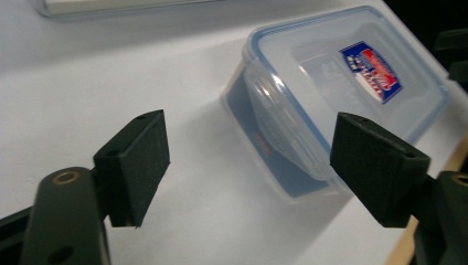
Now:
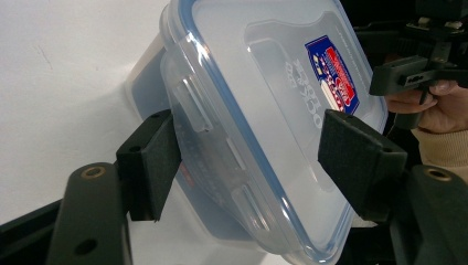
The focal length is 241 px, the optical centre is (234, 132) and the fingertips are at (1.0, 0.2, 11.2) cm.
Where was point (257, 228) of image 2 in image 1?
[310, 164]
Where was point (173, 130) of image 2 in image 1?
[253, 116]
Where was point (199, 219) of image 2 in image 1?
[275, 182]
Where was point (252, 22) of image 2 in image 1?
[296, 44]
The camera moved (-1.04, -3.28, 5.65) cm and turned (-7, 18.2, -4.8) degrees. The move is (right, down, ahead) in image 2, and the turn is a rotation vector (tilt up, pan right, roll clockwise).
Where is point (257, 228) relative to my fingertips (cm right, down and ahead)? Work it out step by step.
In image 1: (310, 164)
Lens distortion: small
Without the rotation = (310, 164) rotated by (7, -18.2, 4.8) degrees = (229, 136)
Disparity in y = 136 - 228 = -92 px
Pixels from centre = 136 - 132 = 4 px
Depth = (focal length * move down - pixels from centre * move ahead) / disparity = (241 * (-3.28) - 4 * 5.65) / (-92) = (-790.48 - 22.6) / (-92) = -813.08 / (-92) = 8.8 cm
Right of the camera = (x - centre x) * depth / focal length = (257 - 234) * 8.8 / 241 = 0.8 cm
Down from the camera = (y - centre y) * depth / focal length = (228 - 132) * 8.8 / 241 = 3.5 cm
Offset = (right, down, depth) - fingertips = (0.8, 3.5, 8.8) - (1.0, 0.2, 11.2) = (-0.2, 3.3, -2.4) cm
Between the fingers? no
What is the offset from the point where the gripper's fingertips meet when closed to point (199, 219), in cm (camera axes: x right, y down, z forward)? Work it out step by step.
In image 1: (275, 182)
Lens distortion: small
Without the rotation = (275, 182) rotated by (7, -18.2, 4.8) degrees = (195, 152)
Disparity in y = 152 - 219 = -67 px
Pixels from centre = 152 - 132 = 20 px
Depth = (focal length * move down - pixels from centre * move ahead) / disparity = (241 * (-3.28) - 20 * 5.65) / (-67) = (-790.48 - 113) / (-67) = -903.48 / (-67) = 13.5 cm
Right of the camera = (x - centre x) * depth / focal length = (199 - 234) * 13.5 / 241 = -2.0 cm
Down from the camera = (y - centre y) * depth / focal length = (219 - 132) * 13.5 / 241 = 4.9 cm
Offset = (right, down, depth) - fingertips = (-2.0, 4.9, 13.5) - (1.0, 0.2, 11.2) = (-3.0, 4.7, 2.3) cm
Between the fingers? no
